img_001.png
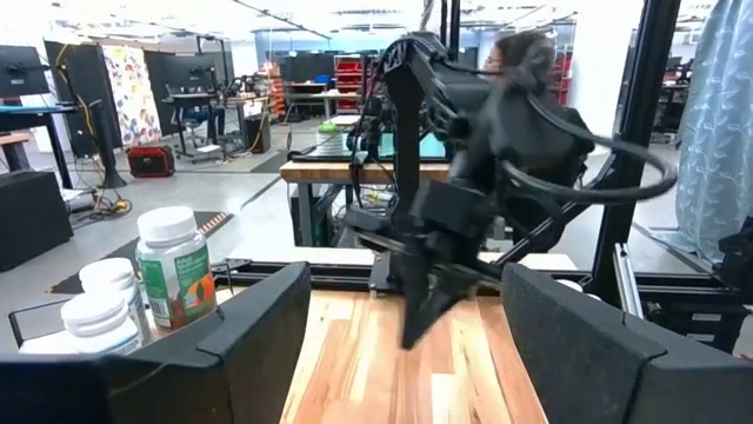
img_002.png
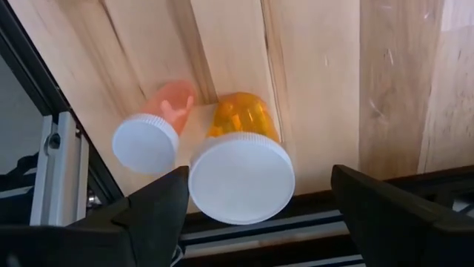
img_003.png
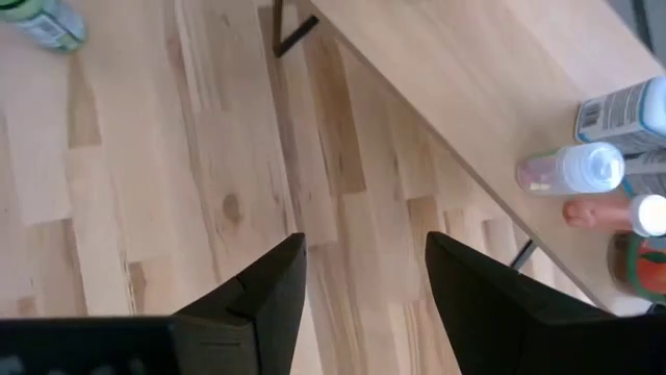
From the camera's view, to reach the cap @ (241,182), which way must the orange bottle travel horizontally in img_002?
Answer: right
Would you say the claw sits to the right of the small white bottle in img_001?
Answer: yes
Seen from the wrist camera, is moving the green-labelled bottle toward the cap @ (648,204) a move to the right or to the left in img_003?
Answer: right
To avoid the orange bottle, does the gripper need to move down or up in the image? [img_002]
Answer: down
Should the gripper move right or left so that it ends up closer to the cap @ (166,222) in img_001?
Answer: left
